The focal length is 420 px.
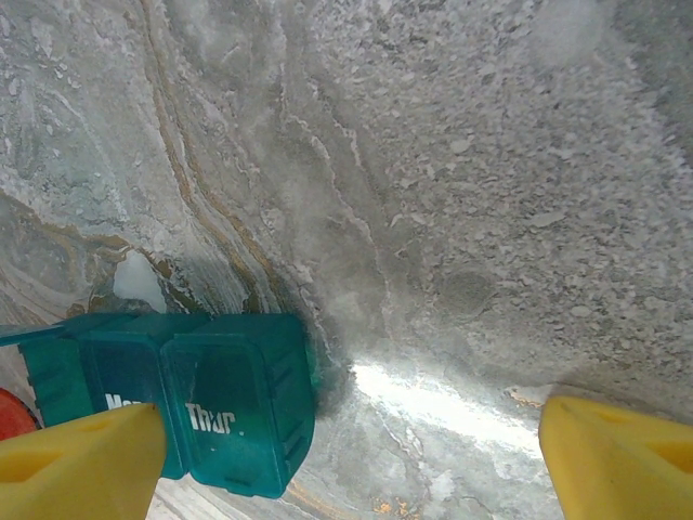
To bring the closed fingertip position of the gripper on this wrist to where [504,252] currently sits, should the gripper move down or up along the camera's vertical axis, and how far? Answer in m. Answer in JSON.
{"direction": "up", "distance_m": 0.037}

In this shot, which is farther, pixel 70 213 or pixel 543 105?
pixel 70 213

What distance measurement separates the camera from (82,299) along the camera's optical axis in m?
0.142

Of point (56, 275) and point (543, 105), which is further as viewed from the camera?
point (56, 275)

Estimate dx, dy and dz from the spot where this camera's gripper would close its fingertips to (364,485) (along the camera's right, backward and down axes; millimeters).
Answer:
(3, -23, 27)

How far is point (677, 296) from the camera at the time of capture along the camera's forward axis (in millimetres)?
80

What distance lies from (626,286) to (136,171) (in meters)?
0.125

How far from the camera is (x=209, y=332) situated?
0.098m

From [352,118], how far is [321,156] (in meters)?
0.011

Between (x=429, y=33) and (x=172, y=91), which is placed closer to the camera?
(x=429, y=33)

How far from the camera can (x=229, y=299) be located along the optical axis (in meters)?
0.119

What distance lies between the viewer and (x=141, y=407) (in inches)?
3.40

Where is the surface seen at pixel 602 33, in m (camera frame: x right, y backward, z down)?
(0.046, -0.075, -0.041)

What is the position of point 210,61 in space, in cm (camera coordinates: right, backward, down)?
(-3.4, -10.4, -4.9)

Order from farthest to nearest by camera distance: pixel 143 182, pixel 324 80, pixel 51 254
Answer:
pixel 51 254 → pixel 143 182 → pixel 324 80

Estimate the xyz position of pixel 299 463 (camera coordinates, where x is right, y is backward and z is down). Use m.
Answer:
(-0.012, -0.103, 0.050)

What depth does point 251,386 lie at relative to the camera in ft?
0.305

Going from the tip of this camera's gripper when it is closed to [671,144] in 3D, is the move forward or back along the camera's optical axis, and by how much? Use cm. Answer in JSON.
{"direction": "back", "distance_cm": 1.8}

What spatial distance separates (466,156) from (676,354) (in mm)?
57

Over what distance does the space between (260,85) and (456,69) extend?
0.046 metres

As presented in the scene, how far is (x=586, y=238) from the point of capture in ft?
0.274

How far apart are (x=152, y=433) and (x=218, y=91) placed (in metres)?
0.081

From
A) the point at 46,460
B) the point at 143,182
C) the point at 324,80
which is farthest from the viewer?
the point at 143,182

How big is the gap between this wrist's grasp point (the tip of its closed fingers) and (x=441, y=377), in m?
0.024

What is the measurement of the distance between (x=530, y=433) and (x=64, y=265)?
14.9 centimetres

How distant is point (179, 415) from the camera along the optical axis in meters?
0.102

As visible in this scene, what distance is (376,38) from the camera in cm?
8.9
